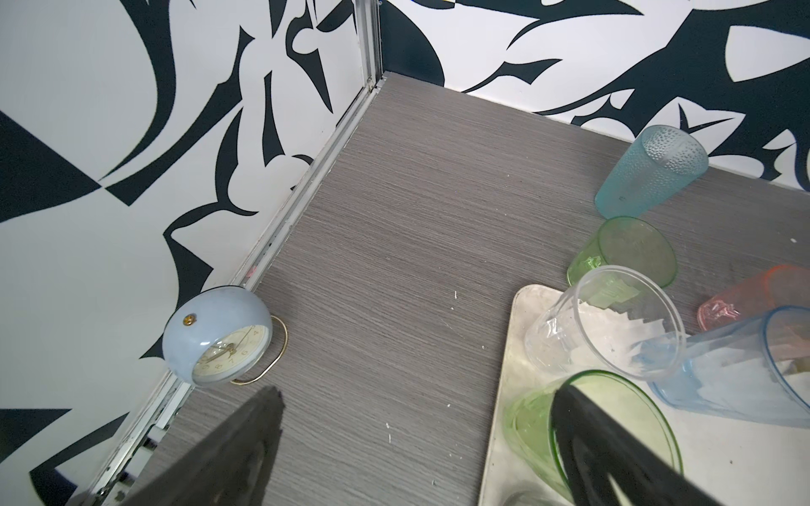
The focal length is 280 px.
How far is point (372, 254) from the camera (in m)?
0.390
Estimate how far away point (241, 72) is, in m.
0.321
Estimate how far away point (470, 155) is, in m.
0.478
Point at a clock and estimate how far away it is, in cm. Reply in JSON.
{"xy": [217, 332], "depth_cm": 24.9}
